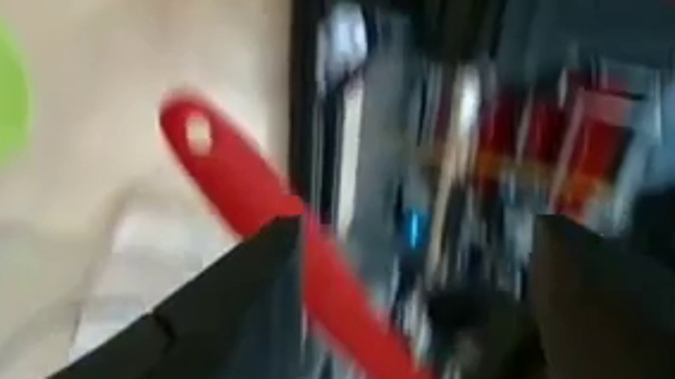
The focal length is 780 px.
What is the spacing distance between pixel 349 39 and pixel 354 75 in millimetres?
46

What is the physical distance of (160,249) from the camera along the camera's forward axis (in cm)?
43.2

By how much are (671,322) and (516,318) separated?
0.506 ft

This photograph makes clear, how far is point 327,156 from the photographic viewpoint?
63.8 cm

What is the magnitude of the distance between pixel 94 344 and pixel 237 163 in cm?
24.8

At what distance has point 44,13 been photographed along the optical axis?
0.273m

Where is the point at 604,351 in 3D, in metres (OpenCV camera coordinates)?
(0.029, 0.017, 0.084)

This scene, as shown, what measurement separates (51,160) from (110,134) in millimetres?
41

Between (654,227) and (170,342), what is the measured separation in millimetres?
189

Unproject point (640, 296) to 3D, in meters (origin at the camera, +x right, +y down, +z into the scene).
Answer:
(0.031, 0.011, 0.078)

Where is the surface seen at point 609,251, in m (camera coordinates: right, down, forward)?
(0.032, 0.007, 0.092)

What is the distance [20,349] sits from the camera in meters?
0.329

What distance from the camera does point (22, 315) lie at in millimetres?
323

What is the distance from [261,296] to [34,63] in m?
0.232

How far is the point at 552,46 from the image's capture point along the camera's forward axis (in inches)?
18.56

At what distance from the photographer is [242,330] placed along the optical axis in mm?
71

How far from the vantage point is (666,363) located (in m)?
0.071

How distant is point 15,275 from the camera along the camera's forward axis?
30.8 centimetres
